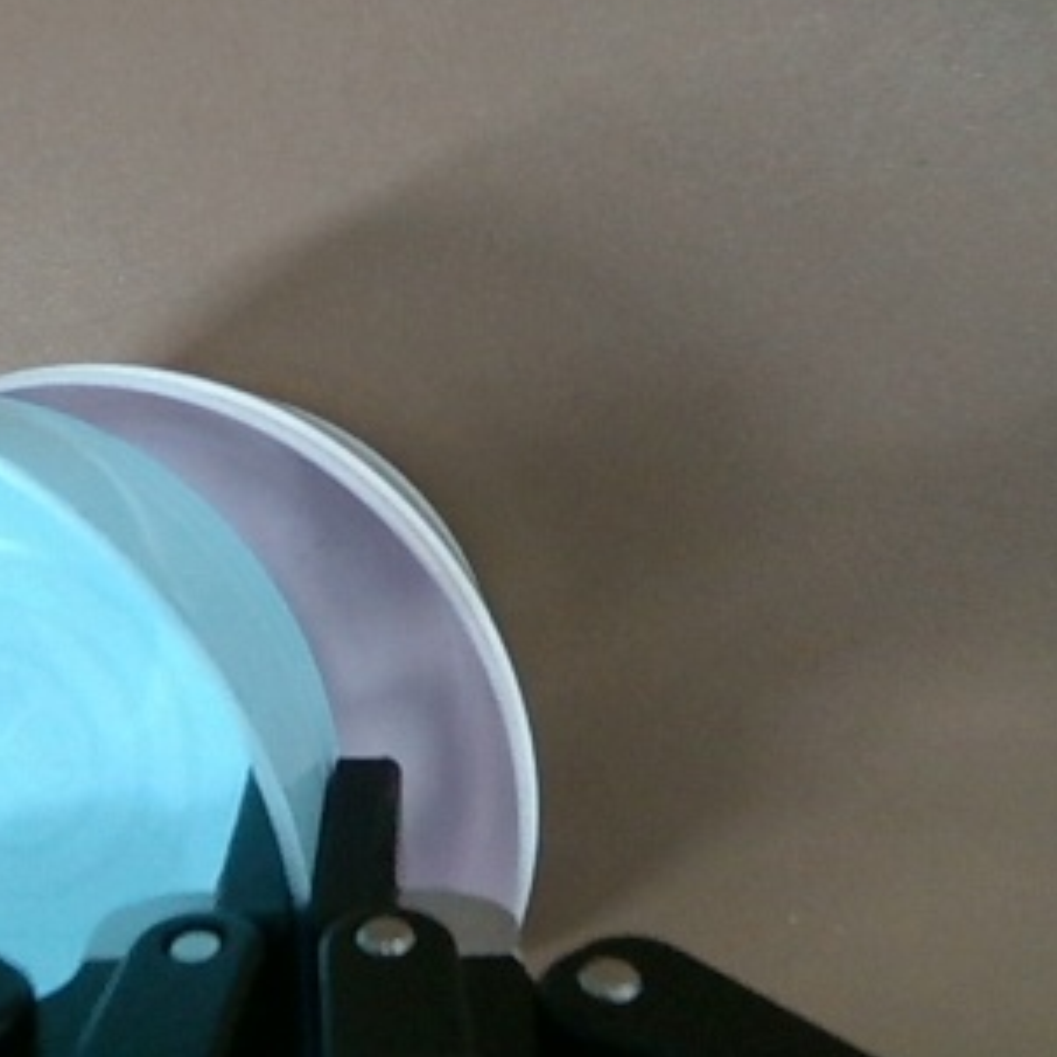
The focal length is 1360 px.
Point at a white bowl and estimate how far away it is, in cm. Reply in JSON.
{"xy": [355, 460], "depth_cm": 21.0}
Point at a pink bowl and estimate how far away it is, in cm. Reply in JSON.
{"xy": [400, 624], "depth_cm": 21.9}
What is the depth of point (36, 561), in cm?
17.5
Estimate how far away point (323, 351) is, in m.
0.221
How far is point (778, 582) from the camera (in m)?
0.214
